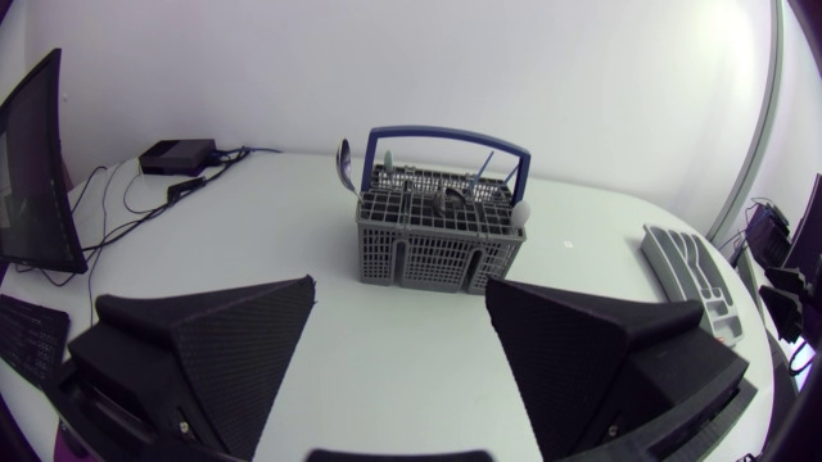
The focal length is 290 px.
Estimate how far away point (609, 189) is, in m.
0.753
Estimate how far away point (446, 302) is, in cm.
40.3
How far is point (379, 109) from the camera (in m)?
0.667
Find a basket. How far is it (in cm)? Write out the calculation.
Pixel: (441, 238)
Endpoints: (358, 201), (525, 218)
Apparent size = √((525 − 358)² + (218 − 201)²) = 168 px
Real size ≈ 22.2 cm
Depth = focal length × real size / apparent size = 290 × 22.2 / 168 = 38.3 cm
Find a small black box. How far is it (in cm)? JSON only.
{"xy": [179, 157], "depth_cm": 58.5}
